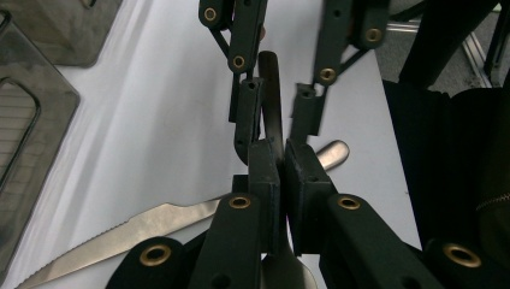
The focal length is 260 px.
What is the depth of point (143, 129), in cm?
20.6
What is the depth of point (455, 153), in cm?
27.0
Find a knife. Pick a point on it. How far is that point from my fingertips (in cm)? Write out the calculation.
Where the fingertips would meet: at (278, 159), depth ≈ 11.2 cm
Knife: at (167, 218), depth ≈ 17.4 cm
Ahead = object depth - fingertip depth = 17.4 - 11.2 = 6.2 cm
Right of the fingertips ≈ -6.8 cm
Down from the fingertips ≈ 4.3 cm
Distance = sqrt(ahead^2 + right^2 + down^2) = sqrt(6.2^2 + (-6.8)^2 + 4.3^2) = 10.2 cm
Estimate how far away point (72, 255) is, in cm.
16.2
